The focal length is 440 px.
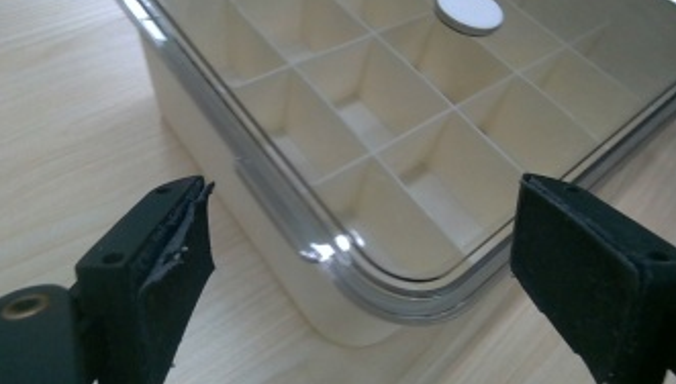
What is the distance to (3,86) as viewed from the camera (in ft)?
0.769

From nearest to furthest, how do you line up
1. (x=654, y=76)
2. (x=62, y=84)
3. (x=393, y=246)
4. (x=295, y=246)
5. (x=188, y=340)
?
(x=295, y=246)
(x=188, y=340)
(x=393, y=246)
(x=62, y=84)
(x=654, y=76)

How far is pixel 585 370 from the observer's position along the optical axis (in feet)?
0.728

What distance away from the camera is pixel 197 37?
0.240 meters

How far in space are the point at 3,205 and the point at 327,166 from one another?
157 mm

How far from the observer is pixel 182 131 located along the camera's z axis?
222 mm

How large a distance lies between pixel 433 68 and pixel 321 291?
0.187 meters

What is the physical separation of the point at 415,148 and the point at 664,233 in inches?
6.88

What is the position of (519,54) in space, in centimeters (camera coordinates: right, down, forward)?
(12.4, -9.4, 30.4)

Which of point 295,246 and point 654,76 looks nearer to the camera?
point 295,246

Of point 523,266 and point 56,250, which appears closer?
point 523,266

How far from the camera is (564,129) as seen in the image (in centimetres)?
25.1

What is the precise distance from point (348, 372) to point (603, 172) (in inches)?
5.24

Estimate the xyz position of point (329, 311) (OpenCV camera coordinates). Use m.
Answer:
(-0.003, 0.046, 0.172)

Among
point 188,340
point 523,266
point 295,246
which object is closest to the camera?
point 523,266

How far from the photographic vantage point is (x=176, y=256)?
7.8cm

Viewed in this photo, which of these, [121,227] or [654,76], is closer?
[121,227]

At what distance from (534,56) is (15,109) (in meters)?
0.316

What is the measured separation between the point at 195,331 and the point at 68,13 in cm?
22.4

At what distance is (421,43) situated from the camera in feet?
0.939

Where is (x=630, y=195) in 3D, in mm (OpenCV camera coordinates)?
(189, 2, 294)

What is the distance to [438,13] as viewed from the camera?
222mm

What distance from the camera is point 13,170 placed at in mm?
211
